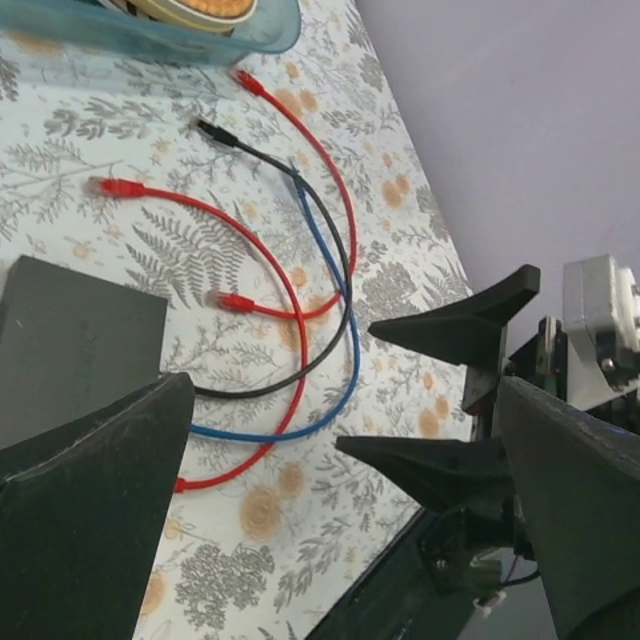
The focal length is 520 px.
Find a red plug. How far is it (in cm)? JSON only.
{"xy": [114, 187], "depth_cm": 39.4}
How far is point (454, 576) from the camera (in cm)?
56.8
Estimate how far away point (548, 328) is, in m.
0.299
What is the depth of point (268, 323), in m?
0.484
